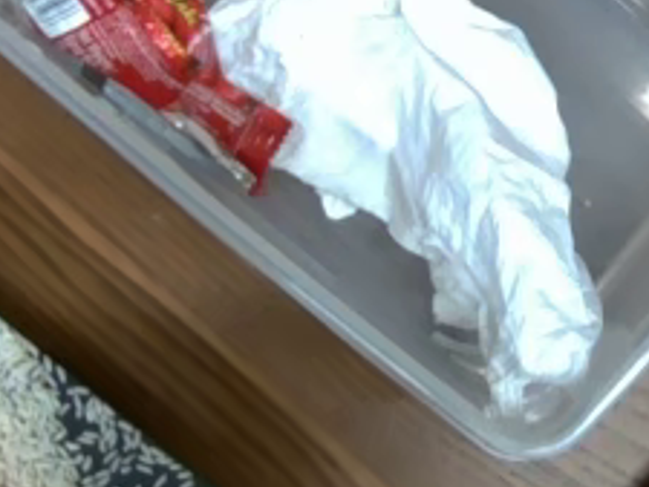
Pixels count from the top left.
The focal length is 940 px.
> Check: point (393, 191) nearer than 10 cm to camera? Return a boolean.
False
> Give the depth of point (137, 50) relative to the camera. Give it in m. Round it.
0.36 m
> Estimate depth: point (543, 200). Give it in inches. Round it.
12 in
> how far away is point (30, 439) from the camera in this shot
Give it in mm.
365 mm
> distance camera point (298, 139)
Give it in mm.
347 mm
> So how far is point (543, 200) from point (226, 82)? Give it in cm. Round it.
13 cm
